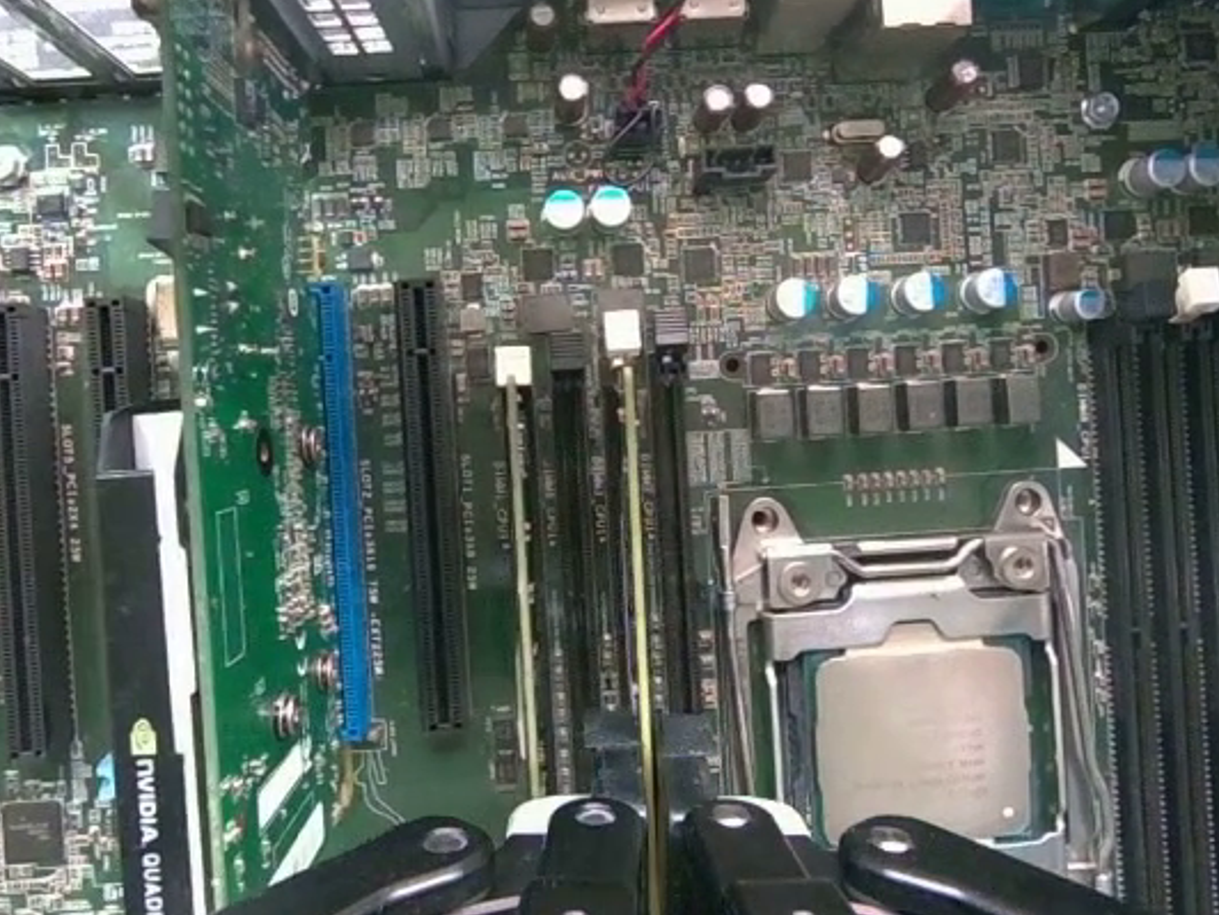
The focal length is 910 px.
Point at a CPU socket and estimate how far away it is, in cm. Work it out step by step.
Location: (924, 725)
Edges: (732, 699), (1084, 681)
Apparent size = sqrt((1084 - 732)^2 + (699 - 681)^2) = 352 px
Physical size ≈ 7.4 cm
Depth = focal length * physical size / apparent size = 910 * 7.4 / 352 = 19.1 cm
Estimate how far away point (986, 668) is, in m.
0.184
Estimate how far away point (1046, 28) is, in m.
0.191
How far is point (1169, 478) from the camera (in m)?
0.190
